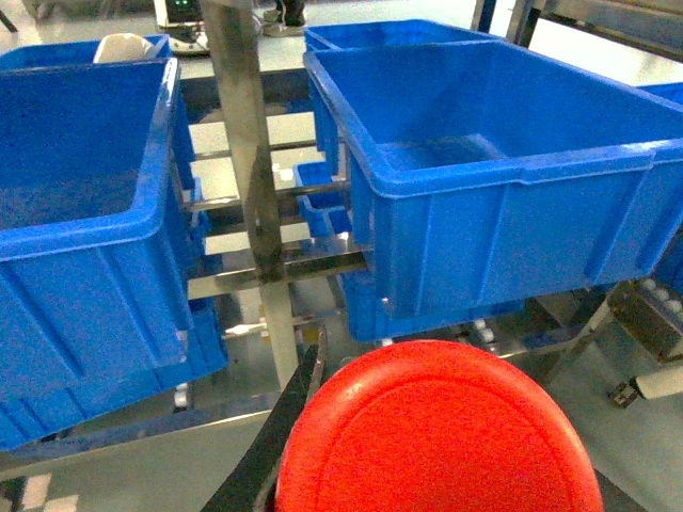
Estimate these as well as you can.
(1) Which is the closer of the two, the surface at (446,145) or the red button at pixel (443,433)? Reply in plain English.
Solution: Between the surface at (446,145) and the red button at pixel (443,433), the one more in the foreground is the red button at pixel (443,433).
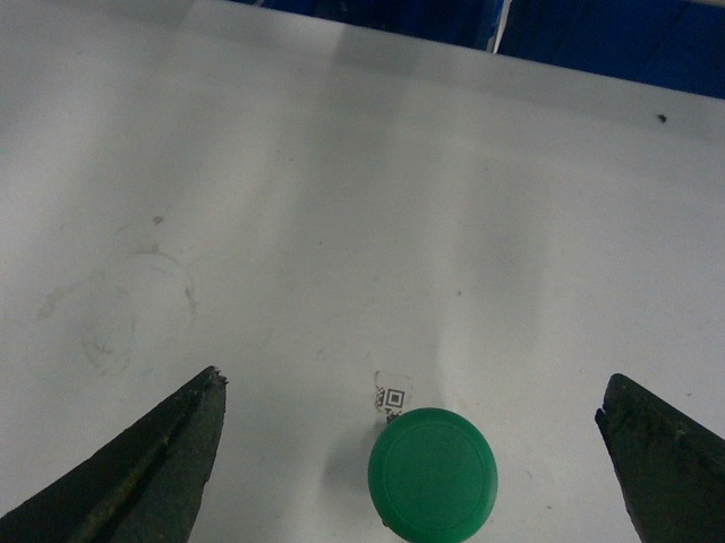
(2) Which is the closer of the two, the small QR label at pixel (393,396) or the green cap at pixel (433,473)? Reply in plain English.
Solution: Between the small QR label at pixel (393,396) and the green cap at pixel (433,473), the one more in the foreground is the green cap.
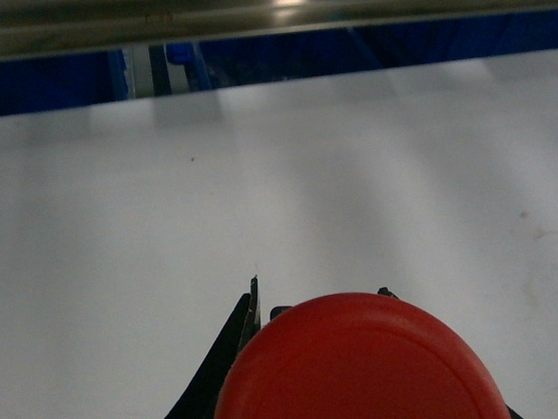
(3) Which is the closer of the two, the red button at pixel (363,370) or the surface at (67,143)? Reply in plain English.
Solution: Between the red button at pixel (363,370) and the surface at (67,143), the one more in the foreground is the red button at pixel (363,370).
